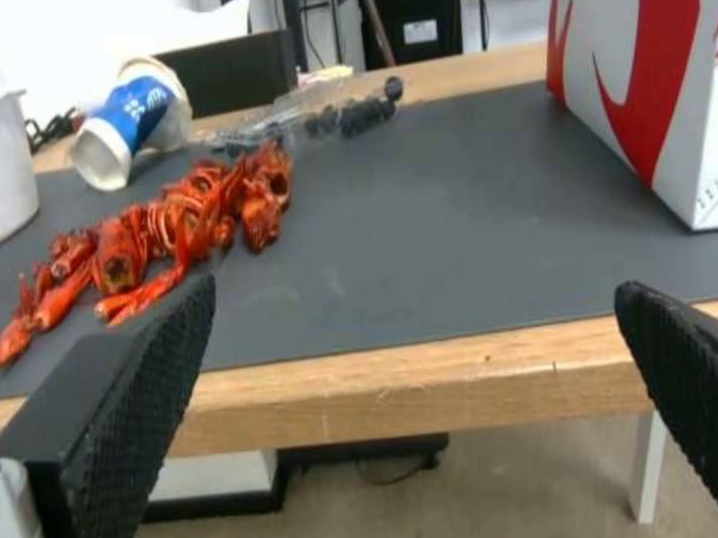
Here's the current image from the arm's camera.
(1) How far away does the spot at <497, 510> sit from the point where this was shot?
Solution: roughly 1105 mm
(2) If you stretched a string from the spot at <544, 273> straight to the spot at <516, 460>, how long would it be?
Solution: roughly 1064 mm
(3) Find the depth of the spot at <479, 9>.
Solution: roughly 2553 mm
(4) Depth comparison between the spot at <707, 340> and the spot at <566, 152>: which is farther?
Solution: the spot at <566, 152>
